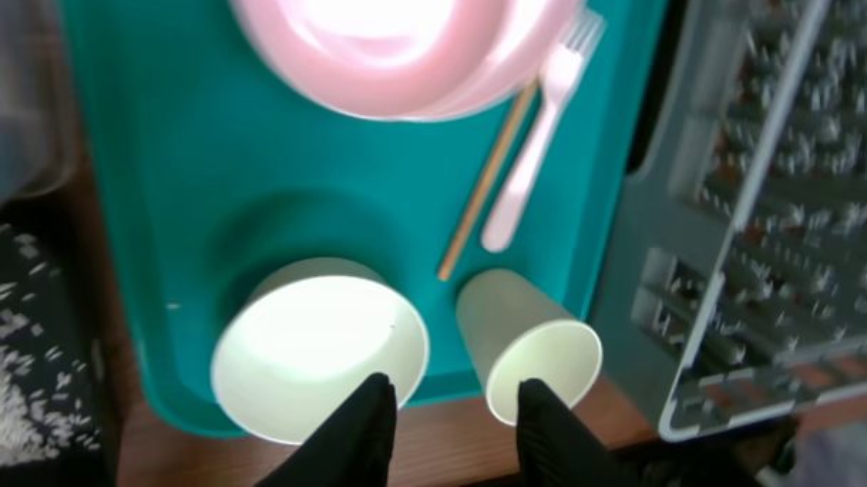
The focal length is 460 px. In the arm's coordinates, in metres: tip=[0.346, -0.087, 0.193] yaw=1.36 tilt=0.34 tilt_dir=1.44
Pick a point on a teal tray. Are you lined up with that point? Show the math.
Teal tray: at (254, 181)
Where the gripper would land: (341, 155)
Offset right in the image ≈ -0.048 m
Offset up in the image ≈ -0.011 m
Image right, in the arm's axes = (cos(yaw), sin(yaw)) = (cos(1.36), sin(1.36)) = (0.209, 0.978)
Image up, in the arm's axes = (-sin(yaw), cos(yaw)) = (-0.978, 0.209)
Move = offset right · image right + offset up · image up = -0.048 · (0.209, 0.978) + (-0.011) · (-0.978, 0.209) = (0.001, -0.049) m
Goal = tip + move = (0.346, -0.087) + (0.001, -0.049) = (0.347, -0.136) m
Length of the move = √(0.001² + (-0.049)²) = 0.049 m
Lined up (within 0.02 m)? 0.049 ≥ 0.02, so no
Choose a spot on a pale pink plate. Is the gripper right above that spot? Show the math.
Pale pink plate: at (375, 44)
Where the gripper would land: (341, 155)
Offset right in the image ≈ 0.021 m
Offset up in the image ≈ 0.058 m
Image right, in the arm's axes = (cos(yaw), sin(yaw)) = (cos(1.36), sin(1.36)) = (0.209, 0.978)
Image up, in the arm's axes = (-sin(yaw), cos(yaw)) = (-0.978, 0.209)
Move = offset right · image right + offset up · image up = 0.021 · (0.209, 0.978) + 0.058 · (-0.978, 0.209) = (-0.052, 0.033) m
Goal = tip + move = (0.346, -0.087) + (-0.052, 0.033) = (0.294, -0.054) m
Length of the move = √((-0.052)² + 0.033²) = 0.062 m
Lined up (within 0.02 m)? 0.062 ≥ 0.02, so no
